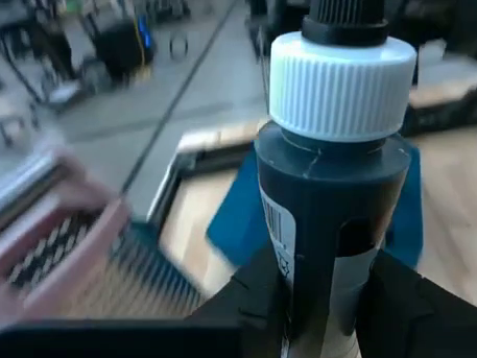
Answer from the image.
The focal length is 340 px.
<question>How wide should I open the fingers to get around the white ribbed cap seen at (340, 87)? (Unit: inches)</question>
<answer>About 0.6 in.</answer>
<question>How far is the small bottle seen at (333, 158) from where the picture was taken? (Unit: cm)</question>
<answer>About 6.3 cm.</answer>
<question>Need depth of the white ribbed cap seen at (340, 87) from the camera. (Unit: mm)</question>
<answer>About 55 mm.</answer>
